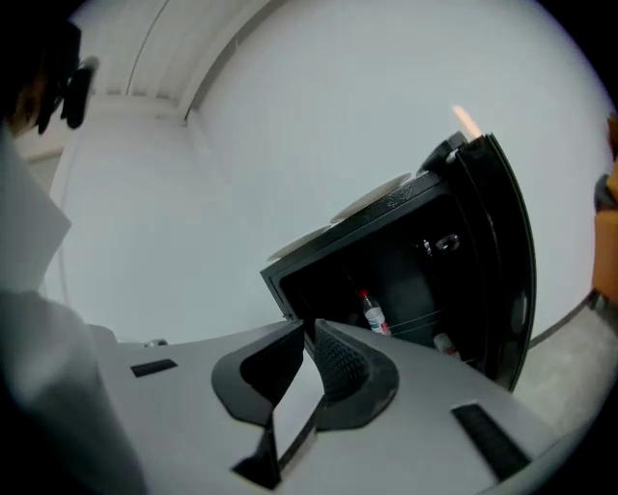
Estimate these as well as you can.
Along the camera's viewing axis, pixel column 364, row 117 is 41.1 cm out.
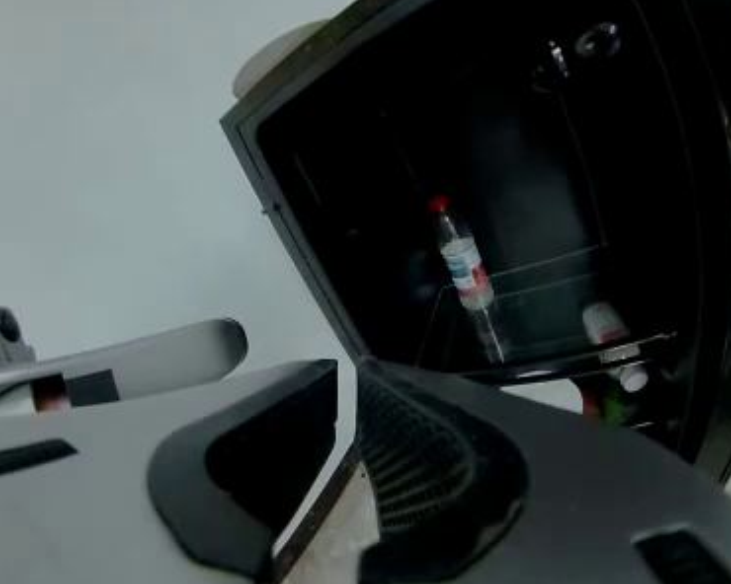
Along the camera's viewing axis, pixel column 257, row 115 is 23.0 cm out.
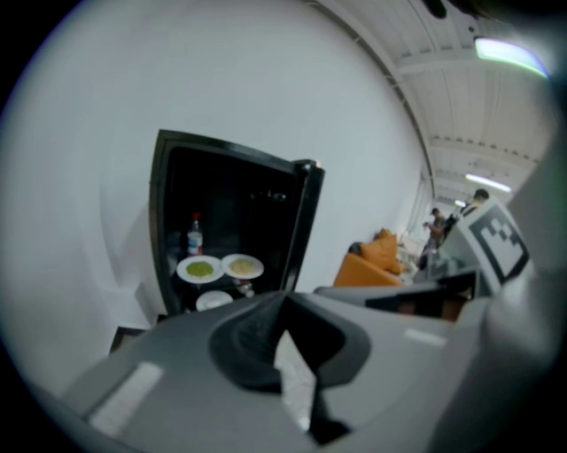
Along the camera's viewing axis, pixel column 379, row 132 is 103.3 cm out.
